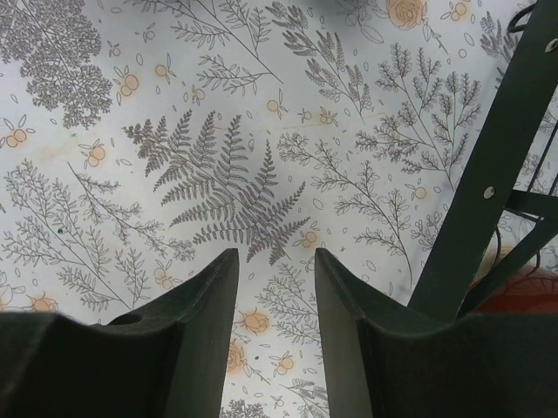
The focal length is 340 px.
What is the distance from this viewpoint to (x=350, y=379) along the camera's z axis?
0.246 feet

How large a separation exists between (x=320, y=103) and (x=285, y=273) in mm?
137

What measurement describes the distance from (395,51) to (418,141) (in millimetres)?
70

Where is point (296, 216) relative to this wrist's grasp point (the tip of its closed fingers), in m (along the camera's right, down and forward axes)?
(0.015, -0.016, 0.122)

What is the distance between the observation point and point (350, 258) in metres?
0.276

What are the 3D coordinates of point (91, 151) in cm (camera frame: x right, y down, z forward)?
(-14.5, -4.7, 26.2)

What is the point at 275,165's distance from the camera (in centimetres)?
26.7

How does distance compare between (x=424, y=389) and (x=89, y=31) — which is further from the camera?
(x=89, y=31)

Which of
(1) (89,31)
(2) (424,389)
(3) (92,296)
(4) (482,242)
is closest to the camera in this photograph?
(2) (424,389)

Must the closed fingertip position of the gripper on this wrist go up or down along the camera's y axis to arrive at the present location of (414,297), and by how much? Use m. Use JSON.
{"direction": "down", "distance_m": 0.043}

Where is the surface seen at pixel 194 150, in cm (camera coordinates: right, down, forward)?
(-6.5, -4.8, 26.4)

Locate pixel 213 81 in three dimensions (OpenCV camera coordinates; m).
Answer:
(-0.050, -0.100, 0.258)

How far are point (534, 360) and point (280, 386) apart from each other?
291mm

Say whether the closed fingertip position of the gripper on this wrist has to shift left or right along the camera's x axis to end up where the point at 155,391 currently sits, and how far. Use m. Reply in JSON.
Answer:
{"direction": "left", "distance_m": 0.020}

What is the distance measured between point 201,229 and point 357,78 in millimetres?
167

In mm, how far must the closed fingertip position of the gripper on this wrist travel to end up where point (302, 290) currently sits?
138

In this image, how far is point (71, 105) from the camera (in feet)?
0.847

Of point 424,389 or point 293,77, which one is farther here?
point 293,77

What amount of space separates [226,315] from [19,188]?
0.243 meters

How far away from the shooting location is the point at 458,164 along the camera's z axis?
26.9 centimetres

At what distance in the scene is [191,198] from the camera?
10.56 inches

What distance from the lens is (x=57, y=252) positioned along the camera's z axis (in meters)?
0.271

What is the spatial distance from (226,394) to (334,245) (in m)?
0.157

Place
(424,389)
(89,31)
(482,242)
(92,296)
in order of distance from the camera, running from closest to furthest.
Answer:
1. (424,389)
2. (482,242)
3. (89,31)
4. (92,296)

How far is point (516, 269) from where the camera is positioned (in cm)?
18.5

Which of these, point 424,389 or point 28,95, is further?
point 28,95

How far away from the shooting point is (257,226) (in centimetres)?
27.2
